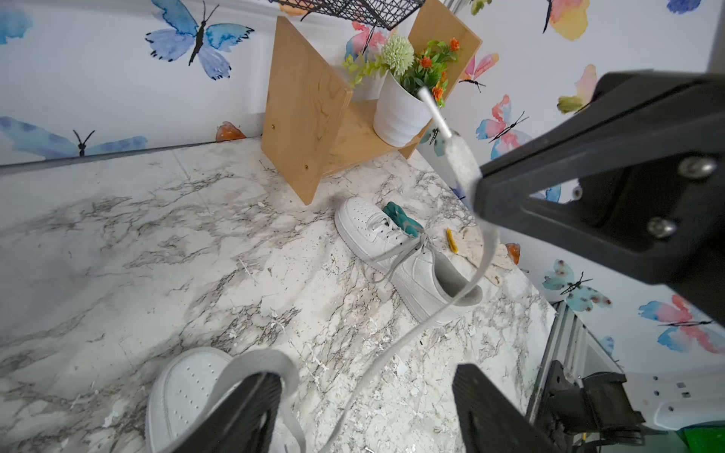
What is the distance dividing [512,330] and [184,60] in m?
0.757

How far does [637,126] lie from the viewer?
0.081 m

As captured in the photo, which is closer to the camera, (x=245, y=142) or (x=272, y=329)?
(x=272, y=329)

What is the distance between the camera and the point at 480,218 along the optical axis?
105 mm

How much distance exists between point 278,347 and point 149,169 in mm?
321

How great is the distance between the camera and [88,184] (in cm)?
34.0

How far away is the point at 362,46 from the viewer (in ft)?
1.817

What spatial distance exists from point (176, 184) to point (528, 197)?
467 mm

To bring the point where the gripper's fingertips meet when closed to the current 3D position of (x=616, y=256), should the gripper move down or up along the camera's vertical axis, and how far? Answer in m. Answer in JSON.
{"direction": "up", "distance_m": 0.041}

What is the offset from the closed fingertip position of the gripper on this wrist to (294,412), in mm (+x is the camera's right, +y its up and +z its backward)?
(-88, -159, -219)

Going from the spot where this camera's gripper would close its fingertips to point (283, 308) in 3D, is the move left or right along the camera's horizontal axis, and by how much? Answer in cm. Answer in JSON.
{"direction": "left", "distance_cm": 12.0}

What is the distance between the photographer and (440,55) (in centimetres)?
49.6

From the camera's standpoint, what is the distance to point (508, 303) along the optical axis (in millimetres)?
605

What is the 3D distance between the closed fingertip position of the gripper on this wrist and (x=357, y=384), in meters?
0.308

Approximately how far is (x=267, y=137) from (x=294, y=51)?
16.8cm

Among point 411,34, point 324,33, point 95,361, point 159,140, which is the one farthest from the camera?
point 411,34

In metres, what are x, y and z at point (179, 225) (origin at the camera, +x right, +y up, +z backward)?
(-0.267, 0.007, -0.365)

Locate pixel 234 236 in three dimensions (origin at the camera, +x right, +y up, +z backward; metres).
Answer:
(-0.203, -0.008, -0.393)

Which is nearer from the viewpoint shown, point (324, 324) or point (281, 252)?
point (324, 324)

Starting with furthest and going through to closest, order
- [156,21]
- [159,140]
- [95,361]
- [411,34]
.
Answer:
[411,34] > [159,140] > [156,21] > [95,361]

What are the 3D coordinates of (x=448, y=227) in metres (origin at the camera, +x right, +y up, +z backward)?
(0.211, 0.008, -0.652)

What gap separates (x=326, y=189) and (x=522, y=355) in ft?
1.718

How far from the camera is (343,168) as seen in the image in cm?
48.0

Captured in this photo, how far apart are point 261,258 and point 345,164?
0.709 ft

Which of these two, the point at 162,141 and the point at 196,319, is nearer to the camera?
the point at 196,319

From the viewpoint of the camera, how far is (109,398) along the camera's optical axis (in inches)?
9.95

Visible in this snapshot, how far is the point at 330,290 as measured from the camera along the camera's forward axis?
41.9cm
